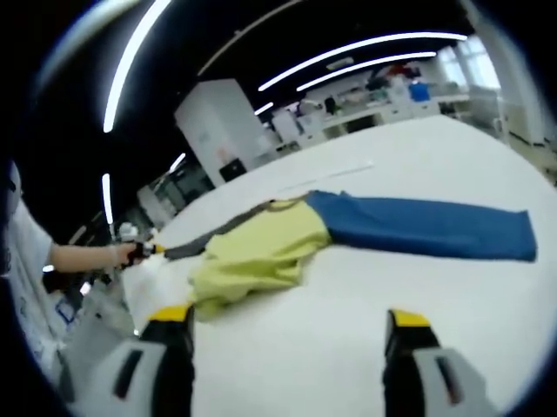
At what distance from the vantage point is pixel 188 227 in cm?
84.2

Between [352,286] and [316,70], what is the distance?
6.65 meters

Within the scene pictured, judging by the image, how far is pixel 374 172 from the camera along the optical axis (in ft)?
1.25

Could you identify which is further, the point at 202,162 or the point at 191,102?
the point at 202,162

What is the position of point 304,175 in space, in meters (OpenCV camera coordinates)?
(0.058, -0.161, 0.597)

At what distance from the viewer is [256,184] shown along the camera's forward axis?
0.83m

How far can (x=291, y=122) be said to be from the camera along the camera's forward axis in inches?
89.51

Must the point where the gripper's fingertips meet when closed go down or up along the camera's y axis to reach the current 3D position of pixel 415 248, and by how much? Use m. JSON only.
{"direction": "up", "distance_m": 0.027}

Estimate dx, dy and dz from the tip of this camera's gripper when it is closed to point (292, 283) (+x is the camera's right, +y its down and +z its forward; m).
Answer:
(-0.004, 0.021, 0.097)

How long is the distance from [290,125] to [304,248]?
8.199ft

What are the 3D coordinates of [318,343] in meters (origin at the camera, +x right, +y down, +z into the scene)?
(0.029, 0.113, 0.143)

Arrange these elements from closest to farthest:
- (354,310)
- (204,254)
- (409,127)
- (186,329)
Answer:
(186,329) < (354,310) < (204,254) < (409,127)

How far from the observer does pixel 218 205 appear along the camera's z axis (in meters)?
0.88

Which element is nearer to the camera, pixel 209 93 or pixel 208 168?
pixel 209 93

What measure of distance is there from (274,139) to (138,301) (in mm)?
2762

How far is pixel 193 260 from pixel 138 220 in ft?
18.62

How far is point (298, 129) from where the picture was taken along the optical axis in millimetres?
2333

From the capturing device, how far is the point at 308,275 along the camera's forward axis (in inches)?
8.90

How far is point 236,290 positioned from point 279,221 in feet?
0.64

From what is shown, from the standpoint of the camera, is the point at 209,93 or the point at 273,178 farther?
the point at 209,93

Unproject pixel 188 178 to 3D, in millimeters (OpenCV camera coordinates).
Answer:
(-2967, -1367, 4826)

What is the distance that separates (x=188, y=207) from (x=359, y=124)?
117.91 inches

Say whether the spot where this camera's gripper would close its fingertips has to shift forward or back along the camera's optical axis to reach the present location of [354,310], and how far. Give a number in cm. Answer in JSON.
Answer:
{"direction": "forward", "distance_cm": 2.8}

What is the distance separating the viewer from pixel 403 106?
1.50 meters

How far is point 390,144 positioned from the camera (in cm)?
49.1

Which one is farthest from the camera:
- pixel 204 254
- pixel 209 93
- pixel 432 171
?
pixel 209 93

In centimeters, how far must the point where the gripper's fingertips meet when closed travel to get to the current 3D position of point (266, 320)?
9.5
